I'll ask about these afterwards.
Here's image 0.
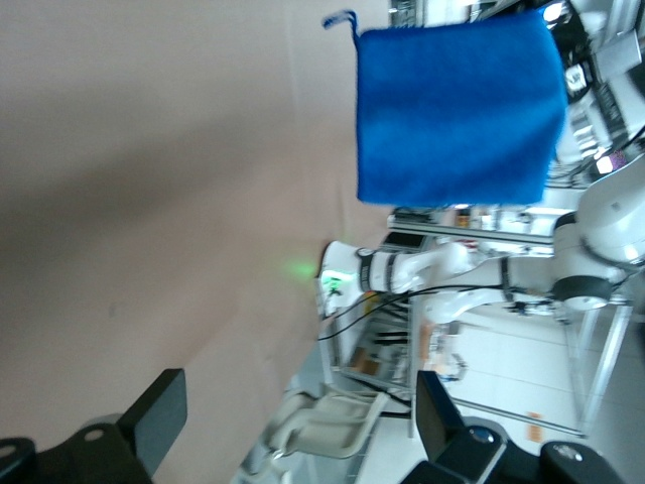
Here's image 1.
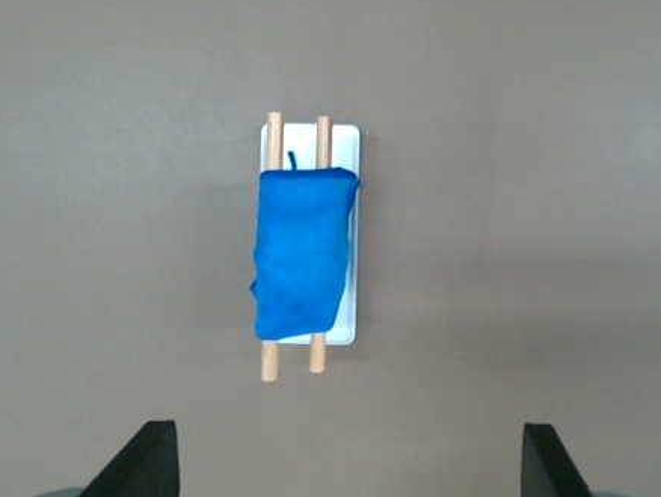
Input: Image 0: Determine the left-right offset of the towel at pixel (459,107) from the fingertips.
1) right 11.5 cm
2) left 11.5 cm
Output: 1
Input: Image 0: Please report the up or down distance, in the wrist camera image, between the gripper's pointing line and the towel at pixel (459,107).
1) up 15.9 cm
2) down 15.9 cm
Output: 1
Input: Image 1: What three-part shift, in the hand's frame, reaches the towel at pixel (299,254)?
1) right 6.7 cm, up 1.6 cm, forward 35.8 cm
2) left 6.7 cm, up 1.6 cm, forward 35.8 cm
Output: 2
